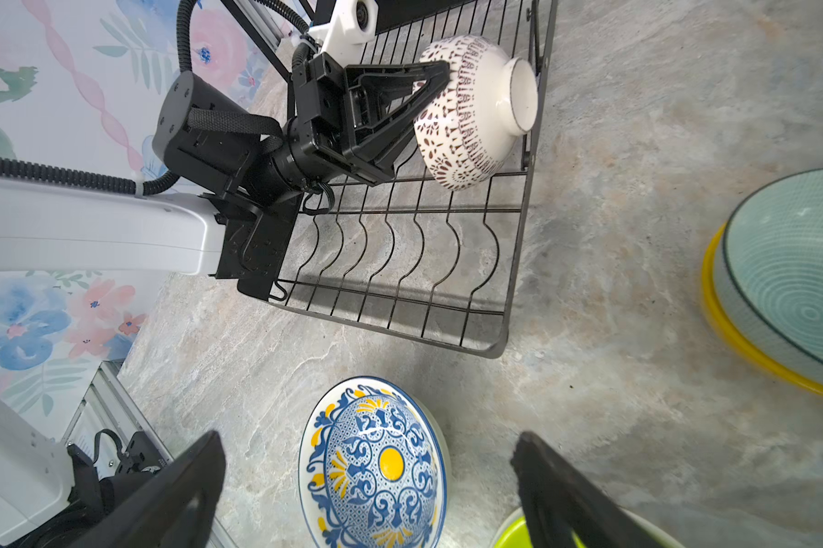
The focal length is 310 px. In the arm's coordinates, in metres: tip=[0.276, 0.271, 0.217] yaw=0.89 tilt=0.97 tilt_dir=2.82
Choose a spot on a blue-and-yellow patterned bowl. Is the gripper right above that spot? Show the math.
Blue-and-yellow patterned bowl: pixel (376, 465)
Spot straight below the gripper: (486, 432)
Error right in the picture ≈ -0.089 m
Error up in the picture ≈ -0.025 m
Picture right, in the arm's axes = (cos(yaw), sin(yaw)) = (cos(0.89), sin(0.89)) = (0.629, 0.777)
Picture up, in the arm's axes = (-sin(yaw), cos(yaw)) = (-0.777, 0.629)
Move = error right · picture right + error up · picture up = -0.089 · (0.629, 0.777) + (-0.025) · (-0.777, 0.629) = (-0.037, -0.085) m
New position = tip + move = (0.276, 0.271) + (-0.037, -0.085) = (0.239, 0.186) m
Distance to move = √((-0.037)² + (-0.085)²) = 0.093 m
Lined up (within 0.02 m)? 0.093 ≥ 0.02, so no
